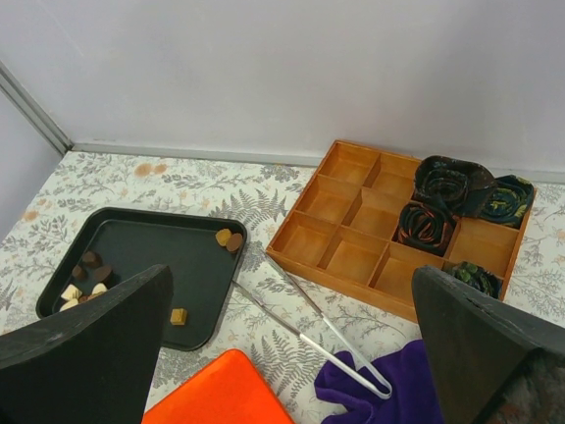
**Question:** Tell me which of the spot at [543, 366] and the spot at [179, 81] is more distant from the lens. Tell me briefly.
**Answer:** My answer is the spot at [179, 81].

**Question:** Which is further off, the spot at [554, 394] or the spot at [358, 73]? Tell me briefly.
**Answer:** That would be the spot at [358, 73].

**Question:** What is the distance between the camera and the spot at [552, 383]? Tell me briefly.
**Answer:** It's roughly 6.8 centimetres from the lens.

**Question:** So how far away from us is the spot at [215, 195] in this picture? Tell me briefly.
**Answer:** The depth is 83.5 centimetres.

**Question:** Any idea how far the spot at [552, 383] is from the spot at [179, 81]? Tell me briefly.
**Answer:** Close to 79.7 centimetres.

**Question:** Quick sanity check: the spot at [176, 400] more than 27 centimetres out from the camera? (Y/N)
**Answer:** Y

**Question:** Straight-line distance, the spot at [215, 195] to the spot at [176, 400]? Tell me briefly.
**Answer:** Around 39.9 centimetres, point to point.

